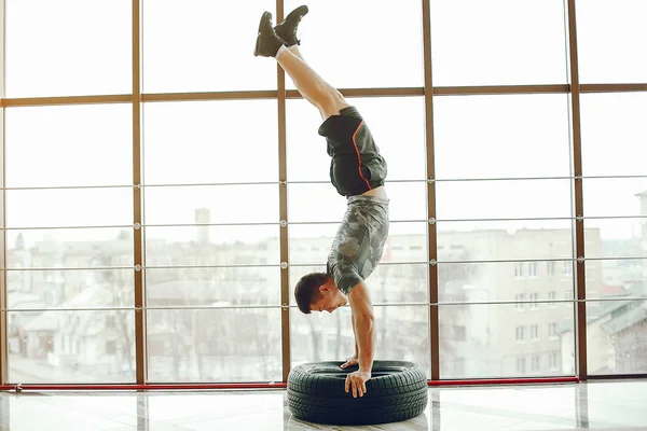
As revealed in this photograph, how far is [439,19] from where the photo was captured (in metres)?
4.59

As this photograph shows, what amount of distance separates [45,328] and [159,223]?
1138 millimetres

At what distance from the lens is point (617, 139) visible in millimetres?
4609

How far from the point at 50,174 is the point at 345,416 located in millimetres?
2874

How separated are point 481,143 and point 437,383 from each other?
1.72 meters

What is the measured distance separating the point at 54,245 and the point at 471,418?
10.2ft

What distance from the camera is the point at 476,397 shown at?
13.2ft

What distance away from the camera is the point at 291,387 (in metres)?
3.54

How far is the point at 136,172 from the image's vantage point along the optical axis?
4527 mm

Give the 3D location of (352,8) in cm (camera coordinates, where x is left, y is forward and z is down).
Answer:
(-21, 465, -152)

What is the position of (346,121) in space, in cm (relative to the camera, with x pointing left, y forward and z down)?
(-13, 346, -51)

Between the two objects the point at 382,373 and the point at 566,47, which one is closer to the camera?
the point at 382,373

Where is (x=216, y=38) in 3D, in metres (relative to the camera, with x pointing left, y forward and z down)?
(0.79, 4.66, -1.30)

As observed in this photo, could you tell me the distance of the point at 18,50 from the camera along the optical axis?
4.75 meters

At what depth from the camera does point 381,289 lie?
4.54 m

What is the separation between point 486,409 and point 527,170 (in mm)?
1799

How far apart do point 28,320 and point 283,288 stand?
1902 mm

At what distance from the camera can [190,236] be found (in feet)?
15.0

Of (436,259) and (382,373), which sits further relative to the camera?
(436,259)

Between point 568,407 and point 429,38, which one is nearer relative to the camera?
point 568,407

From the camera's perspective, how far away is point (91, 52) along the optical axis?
4.70m
